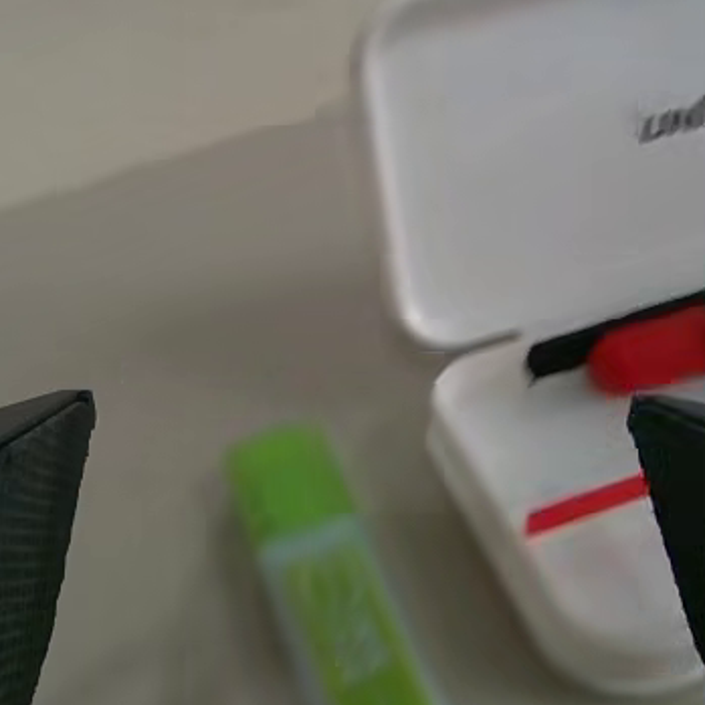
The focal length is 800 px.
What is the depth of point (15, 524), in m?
0.075
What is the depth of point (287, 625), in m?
0.157
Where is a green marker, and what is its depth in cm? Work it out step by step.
Location: (356, 643)
Edges: (298, 671), (402, 625)
Span in the image = sqrt((402 - 298)^2 + (671 - 625)^2) = 114 px
Real span ≈ 2.1 cm
Depth = focal length * real span / span in the image = 800 * 2.1 / 114 = 14.7 cm
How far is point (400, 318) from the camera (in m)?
0.203
